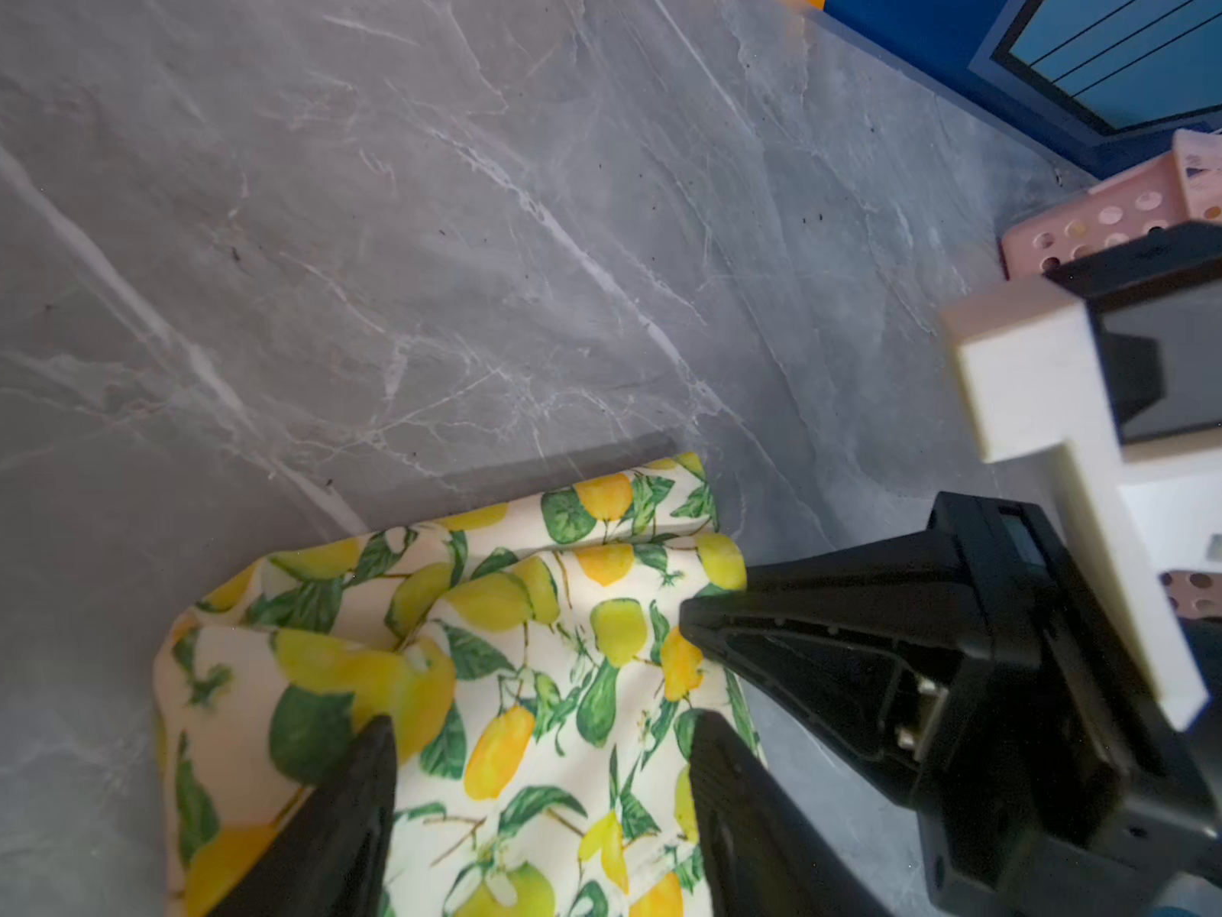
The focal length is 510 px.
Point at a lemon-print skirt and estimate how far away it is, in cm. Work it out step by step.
Pixel: (493, 625)
Endpoints: (155, 721), (735, 681)
Size in pixels = √((735 − 155)² + (721 − 681)²) = 581 px
Physical size ≈ 16.1 cm
Distance from the camera = focal length × physical size / size in pixels = 510 × 16.1 / 581 = 14.1 cm
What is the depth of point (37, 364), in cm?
11.8
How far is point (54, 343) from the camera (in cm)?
12.0
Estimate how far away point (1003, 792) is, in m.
0.127
